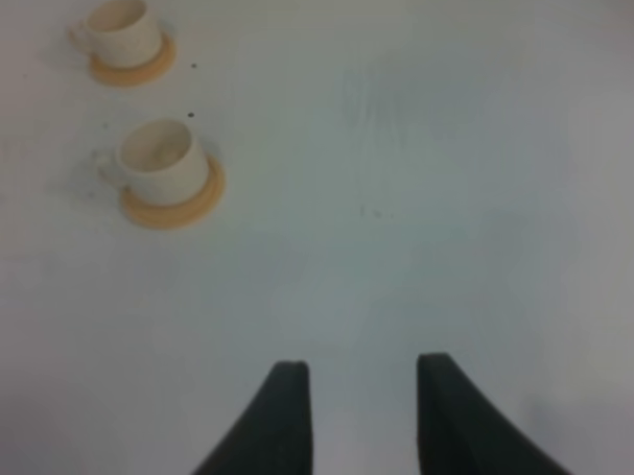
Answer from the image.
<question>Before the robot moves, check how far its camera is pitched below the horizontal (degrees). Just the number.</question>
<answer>53</answer>
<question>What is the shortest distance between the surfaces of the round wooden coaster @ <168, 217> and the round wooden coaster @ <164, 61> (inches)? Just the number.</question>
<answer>5.0</answer>
